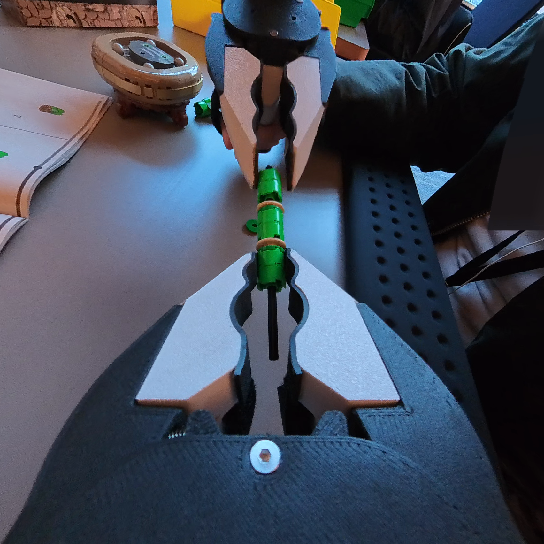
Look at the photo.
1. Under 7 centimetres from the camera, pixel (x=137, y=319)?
no
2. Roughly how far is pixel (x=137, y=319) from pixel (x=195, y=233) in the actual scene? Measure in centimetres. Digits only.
8.7
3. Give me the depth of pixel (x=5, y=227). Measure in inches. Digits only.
6.9
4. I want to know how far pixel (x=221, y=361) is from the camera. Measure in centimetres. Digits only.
7.4
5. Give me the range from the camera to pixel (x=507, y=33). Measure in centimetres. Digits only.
83.6
